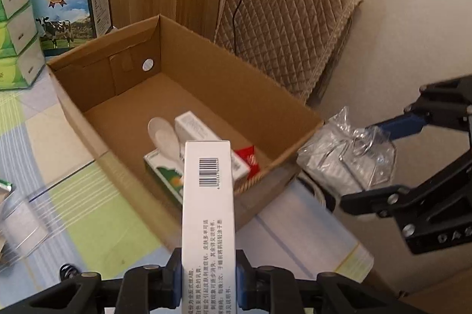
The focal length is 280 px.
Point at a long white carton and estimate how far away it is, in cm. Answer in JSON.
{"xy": [208, 211], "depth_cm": 14.3}
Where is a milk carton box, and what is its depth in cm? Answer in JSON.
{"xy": [68, 2], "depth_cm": 43.3}
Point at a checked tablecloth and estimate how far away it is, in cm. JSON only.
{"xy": [26, 135], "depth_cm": 42.4}
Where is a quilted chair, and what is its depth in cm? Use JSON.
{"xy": [285, 29], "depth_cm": 69.8}
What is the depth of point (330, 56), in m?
0.647
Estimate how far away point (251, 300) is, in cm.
10.2
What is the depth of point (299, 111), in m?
0.329
